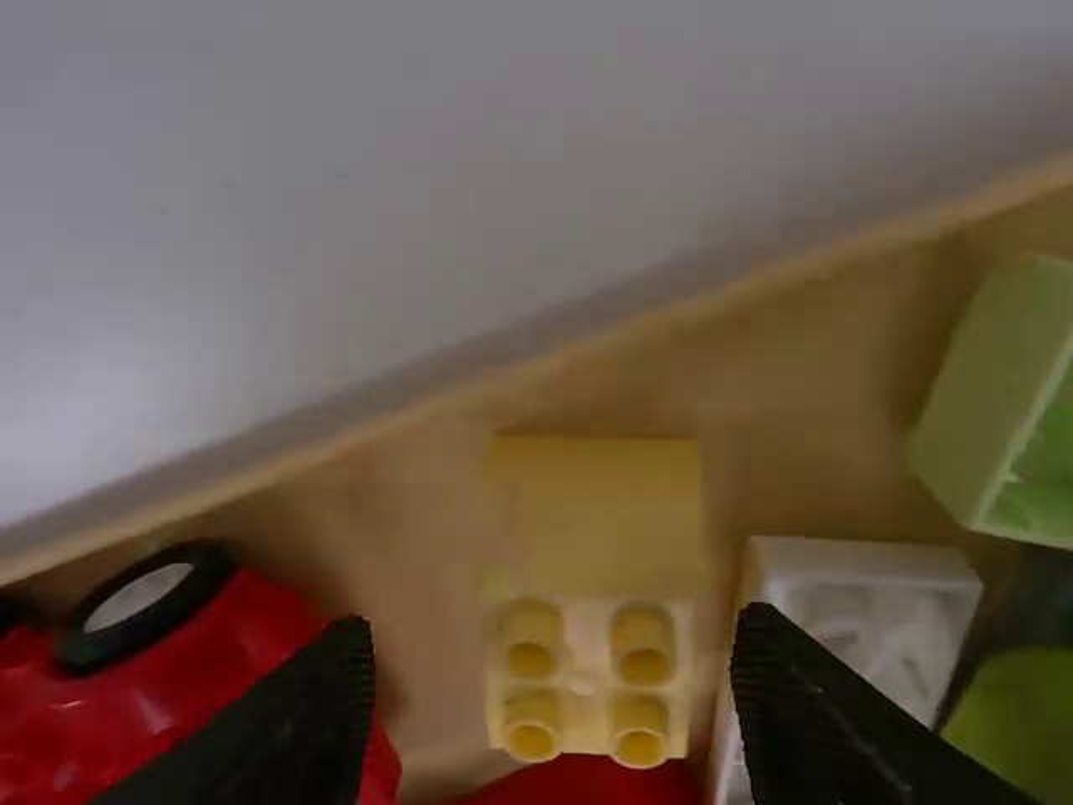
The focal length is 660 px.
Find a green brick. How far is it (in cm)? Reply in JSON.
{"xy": [1006, 394], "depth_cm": 8.1}
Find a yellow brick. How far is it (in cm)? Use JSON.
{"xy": [596, 522], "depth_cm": 10.0}
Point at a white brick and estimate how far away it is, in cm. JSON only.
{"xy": [864, 623], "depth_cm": 10.5}
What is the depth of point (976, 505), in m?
0.082
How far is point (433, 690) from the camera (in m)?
0.135
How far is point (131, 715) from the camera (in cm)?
10.5
